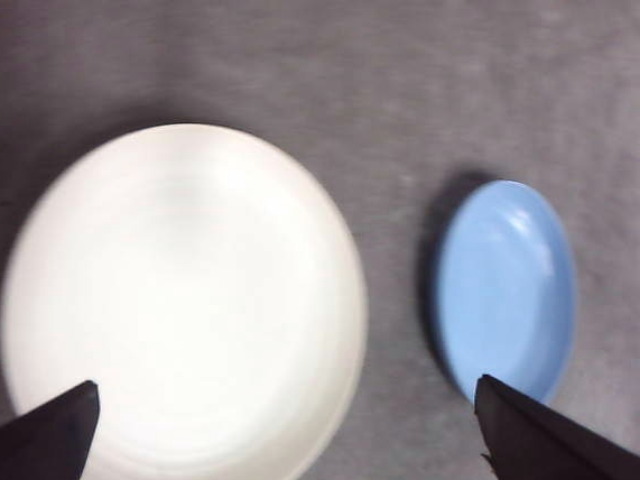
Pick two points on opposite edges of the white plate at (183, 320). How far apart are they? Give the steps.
True size ≈ 21.0 cm
Edges: (66, 170), (306, 470)
Size in pixels = √((306 − 66)² + (470 − 170)²) = 384 px
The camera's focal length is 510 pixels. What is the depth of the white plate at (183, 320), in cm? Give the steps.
Distance from the camera = focal length × true size / size in pixels = 510 × 21.0 / 384 = 27.9 cm
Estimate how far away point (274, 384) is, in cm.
31.3
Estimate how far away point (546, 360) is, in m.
0.46
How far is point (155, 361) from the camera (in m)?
0.27
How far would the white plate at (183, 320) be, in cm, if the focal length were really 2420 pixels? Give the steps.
Distance from the camera = focal length × true size / size in pixels = 2420 × 21.0 / 384 = 132.3 cm
